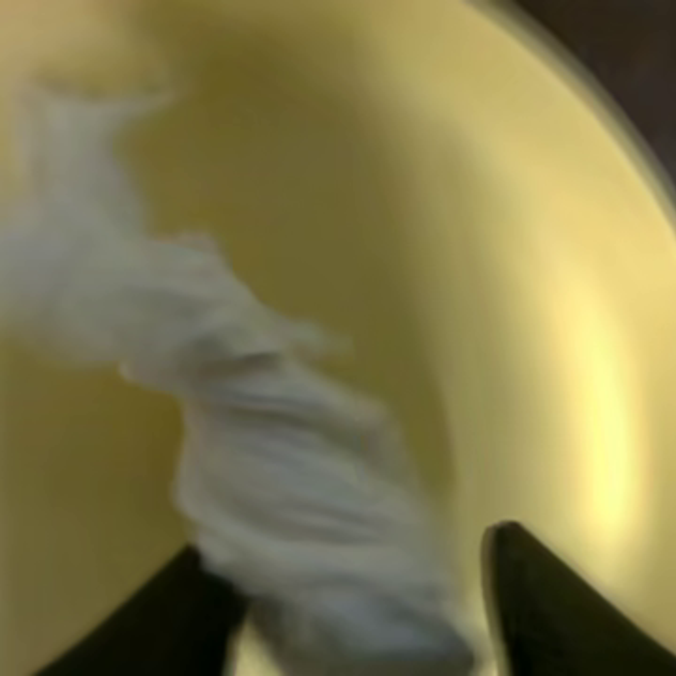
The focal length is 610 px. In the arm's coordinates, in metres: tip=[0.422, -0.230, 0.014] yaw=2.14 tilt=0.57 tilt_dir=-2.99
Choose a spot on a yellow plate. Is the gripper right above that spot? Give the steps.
Yellow plate: at (400, 158)
Spot straight below the gripper: (327, 527)
Error right in the picture ≈ 0.010 m
Error up in the picture ≈ 0.068 m
Picture right, in the arm's axes = (cos(yaw), sin(yaw)) = (cos(2.14), sin(2.14)) = (-0.539, 0.842)
Picture up, in the arm's axes = (-sin(yaw), cos(yaw)) = (-0.842, -0.539)
Move = error right × picture right + error up × picture up = 0.010 × (-0.539, 0.842) + 0.068 × (-0.842, -0.539) = (-0.063, -0.028) m
New position = tip + move = (0.422, -0.230) + (-0.063, -0.028) = (0.359, -0.258) m
Distance to move = √((-0.063)² + (-0.028)²) = 0.069 m
Lined up (within 0.02 m)? 0.069 ≥ 0.02, so no
